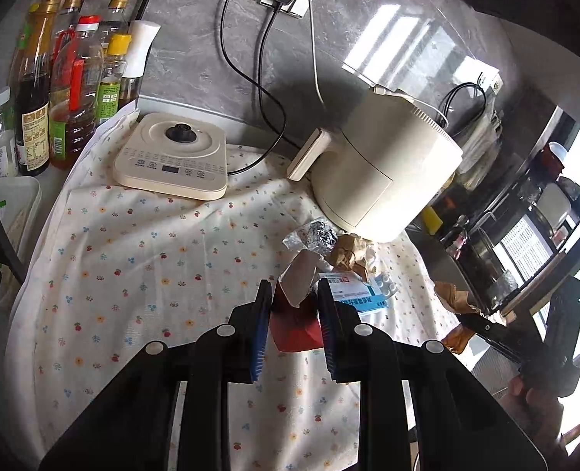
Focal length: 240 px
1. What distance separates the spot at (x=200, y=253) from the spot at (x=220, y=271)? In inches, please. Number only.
1.2
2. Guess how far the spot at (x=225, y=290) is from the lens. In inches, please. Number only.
9.7
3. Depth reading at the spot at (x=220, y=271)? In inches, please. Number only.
10.2
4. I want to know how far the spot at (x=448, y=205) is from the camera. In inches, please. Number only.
29.9
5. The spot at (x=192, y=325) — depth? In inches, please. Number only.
7.9
